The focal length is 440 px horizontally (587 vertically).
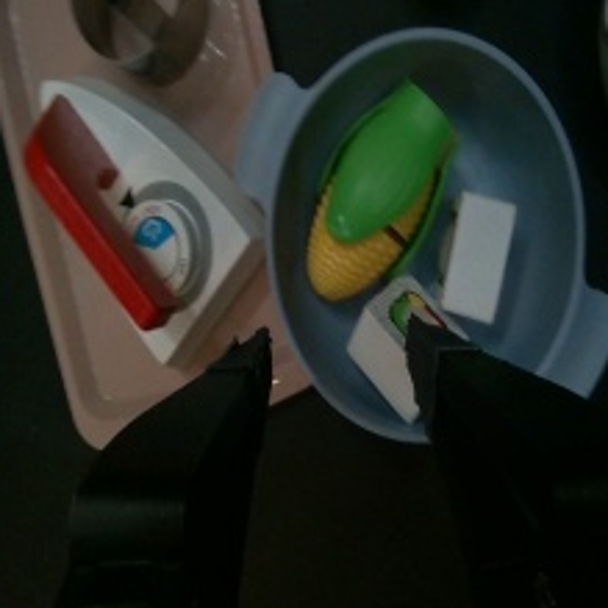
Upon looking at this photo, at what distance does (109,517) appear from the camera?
7.1 centimetres

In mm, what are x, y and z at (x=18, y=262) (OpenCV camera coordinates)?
(-172, -19, 265)

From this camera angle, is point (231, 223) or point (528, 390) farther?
point (231, 223)

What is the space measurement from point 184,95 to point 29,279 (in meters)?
0.128

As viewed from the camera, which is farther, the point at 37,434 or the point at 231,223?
the point at 37,434

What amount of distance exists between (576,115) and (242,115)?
0.173 m

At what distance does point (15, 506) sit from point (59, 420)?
5.5cm

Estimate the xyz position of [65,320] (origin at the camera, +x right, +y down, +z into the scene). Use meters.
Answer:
(-0.137, 0.007, 0.253)

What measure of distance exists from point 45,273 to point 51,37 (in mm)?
101

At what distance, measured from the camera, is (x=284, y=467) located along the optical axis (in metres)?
0.252

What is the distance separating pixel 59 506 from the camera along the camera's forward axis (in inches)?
10.91

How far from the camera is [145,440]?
84 millimetres

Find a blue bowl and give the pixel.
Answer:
[531,148]

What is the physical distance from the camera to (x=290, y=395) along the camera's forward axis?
0.790ft

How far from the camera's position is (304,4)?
0.230 metres

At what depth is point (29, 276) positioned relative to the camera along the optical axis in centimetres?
26.6

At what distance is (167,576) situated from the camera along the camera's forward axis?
7.1 cm
